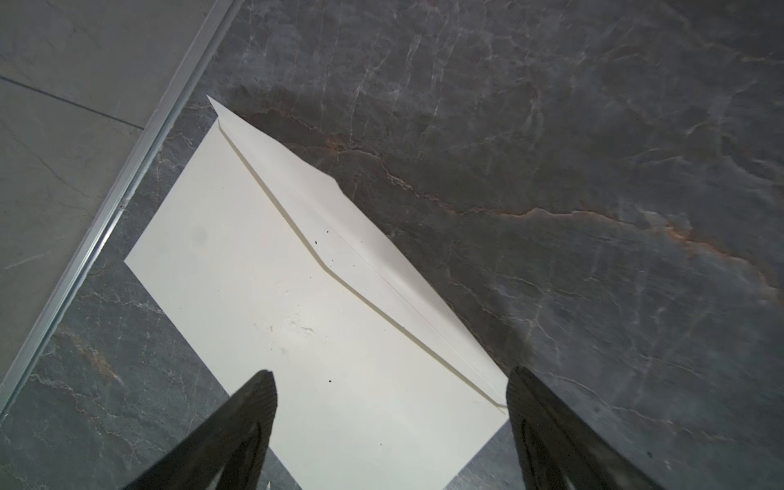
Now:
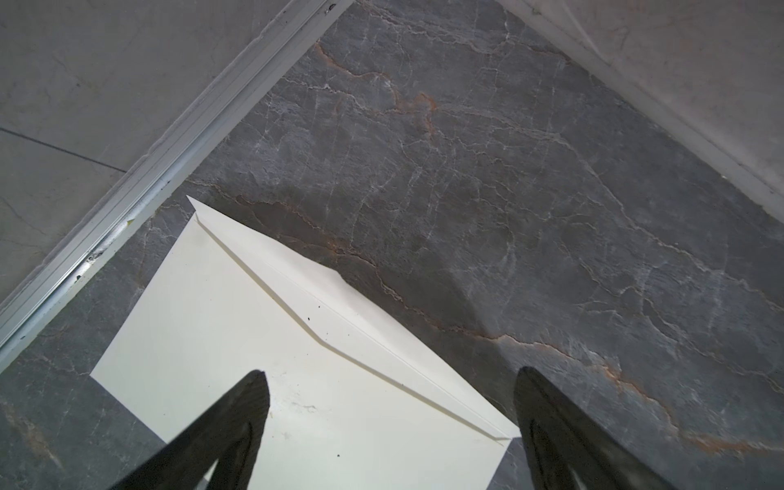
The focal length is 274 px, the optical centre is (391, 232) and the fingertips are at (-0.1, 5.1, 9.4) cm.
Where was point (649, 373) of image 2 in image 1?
[732, 227]
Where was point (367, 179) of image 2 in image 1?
[360, 63]
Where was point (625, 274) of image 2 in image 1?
[694, 108]
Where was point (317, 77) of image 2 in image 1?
out of view
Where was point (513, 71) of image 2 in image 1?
out of view
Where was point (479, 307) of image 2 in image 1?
[502, 182]
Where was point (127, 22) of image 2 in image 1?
out of view
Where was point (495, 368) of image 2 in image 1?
[526, 247]
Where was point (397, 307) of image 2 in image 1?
[408, 196]
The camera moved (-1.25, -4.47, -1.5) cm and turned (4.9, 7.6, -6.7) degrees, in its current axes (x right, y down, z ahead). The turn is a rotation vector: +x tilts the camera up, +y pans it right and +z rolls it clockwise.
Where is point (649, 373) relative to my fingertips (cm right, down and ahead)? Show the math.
Same point in image 1: (732, 227)
Lens distortion: small, but non-square pixels can throw off triangulation
Depth by eye ~ 14.1 cm
Right of the camera ~ 13.3 cm
Down from the camera ~ 6.9 cm
Offset = (right, down, depth) - fingertips = (13.3, 6.9, 14.1) - (-0.1, 5.1, 9.4) = (13.4, 1.8, 4.7) cm
Between the fingers? no
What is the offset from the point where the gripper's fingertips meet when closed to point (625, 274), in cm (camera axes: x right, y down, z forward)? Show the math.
Same point in image 1: (694, 108)
Lens distortion: small, but non-square pixels can throw off triangulation
Depth by eye ~ 14.8 cm
Right of the camera ~ 12.7 cm
Down from the camera ~ 2.1 cm
Offset = (right, down, depth) - fingertips = (12.7, 2.1, 14.8) - (-0.1, 5.1, 9.4) = (12.8, -3.0, 5.4) cm
Between the fingers? no
